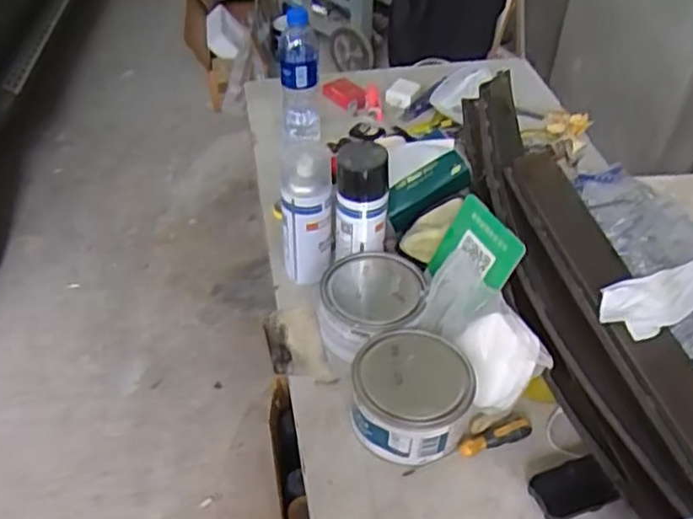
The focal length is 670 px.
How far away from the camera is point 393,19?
2078 mm

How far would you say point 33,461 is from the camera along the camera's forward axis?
1471mm

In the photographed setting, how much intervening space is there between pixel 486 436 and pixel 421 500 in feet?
0.343

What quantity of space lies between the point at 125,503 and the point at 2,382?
50.2 centimetres

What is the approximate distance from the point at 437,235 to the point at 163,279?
1.159m

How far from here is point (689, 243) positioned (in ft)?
2.839

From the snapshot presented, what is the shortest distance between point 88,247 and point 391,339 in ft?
4.801

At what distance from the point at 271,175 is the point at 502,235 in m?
0.486

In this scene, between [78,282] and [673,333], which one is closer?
[673,333]

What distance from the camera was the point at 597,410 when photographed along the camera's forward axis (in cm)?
67.2

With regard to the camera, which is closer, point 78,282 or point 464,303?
point 464,303

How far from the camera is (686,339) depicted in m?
0.758

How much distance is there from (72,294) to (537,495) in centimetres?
152.9

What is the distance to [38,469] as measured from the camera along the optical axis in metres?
1.455

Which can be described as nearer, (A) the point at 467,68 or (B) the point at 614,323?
(B) the point at 614,323

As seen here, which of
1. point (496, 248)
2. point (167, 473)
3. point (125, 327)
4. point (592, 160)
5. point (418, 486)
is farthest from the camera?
point (125, 327)

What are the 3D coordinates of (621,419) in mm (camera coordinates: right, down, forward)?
(268, 156, 660)

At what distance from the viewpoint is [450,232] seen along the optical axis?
2.838 ft

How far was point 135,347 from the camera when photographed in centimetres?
170.6

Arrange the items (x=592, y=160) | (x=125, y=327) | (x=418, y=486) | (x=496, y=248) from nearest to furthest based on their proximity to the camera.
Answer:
(x=418, y=486)
(x=496, y=248)
(x=592, y=160)
(x=125, y=327)

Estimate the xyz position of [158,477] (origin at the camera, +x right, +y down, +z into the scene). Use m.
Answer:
(-0.427, 0.494, 1.463)

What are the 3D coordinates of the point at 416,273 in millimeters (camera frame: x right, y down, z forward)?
(87, 18, 832)

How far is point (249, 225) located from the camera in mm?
1969
